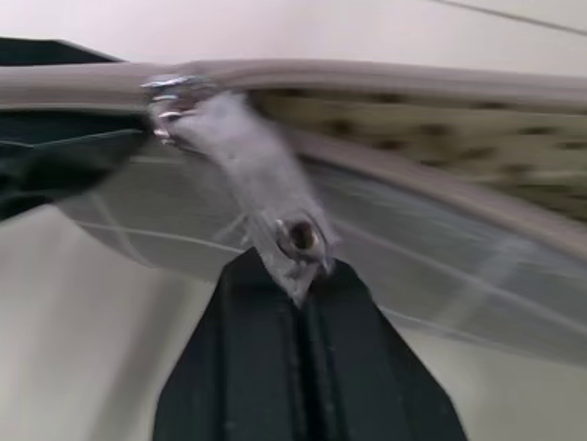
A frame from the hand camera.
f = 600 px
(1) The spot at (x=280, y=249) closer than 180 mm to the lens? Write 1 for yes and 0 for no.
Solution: 1
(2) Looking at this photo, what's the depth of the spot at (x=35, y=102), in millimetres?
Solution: 80 mm from the camera.
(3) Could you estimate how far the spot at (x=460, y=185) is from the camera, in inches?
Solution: Roughly 3.5 in.
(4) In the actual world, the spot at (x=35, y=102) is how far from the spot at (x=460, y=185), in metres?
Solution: Around 0.062 m, point to point.
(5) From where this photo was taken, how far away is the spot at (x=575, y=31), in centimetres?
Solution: The camera is 26.1 cm from the spot at (x=575, y=31).
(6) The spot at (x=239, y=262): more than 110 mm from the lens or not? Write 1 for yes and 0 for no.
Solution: 0
